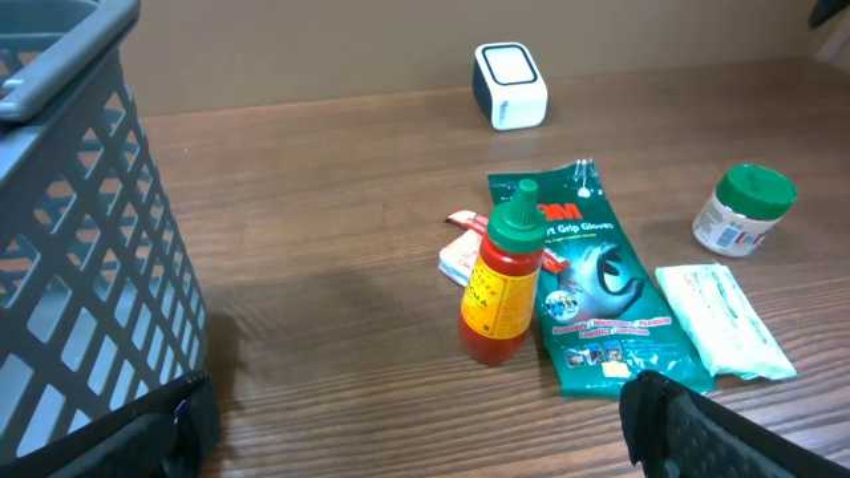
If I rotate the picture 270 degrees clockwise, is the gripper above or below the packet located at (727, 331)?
below
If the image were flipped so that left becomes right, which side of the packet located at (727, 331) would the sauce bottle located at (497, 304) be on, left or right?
right
